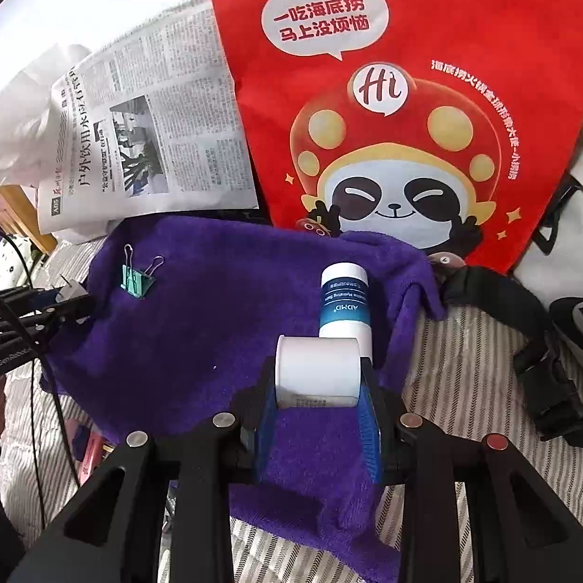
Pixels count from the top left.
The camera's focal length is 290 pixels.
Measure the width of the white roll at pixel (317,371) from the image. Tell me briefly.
About 3.0 centimeters across.
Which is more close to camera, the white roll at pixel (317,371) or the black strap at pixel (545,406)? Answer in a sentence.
The white roll is in front.
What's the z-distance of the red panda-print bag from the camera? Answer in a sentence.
It's about 13.5 centimeters away.
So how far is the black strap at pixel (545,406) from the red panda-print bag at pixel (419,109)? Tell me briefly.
approx 21.4 centimeters
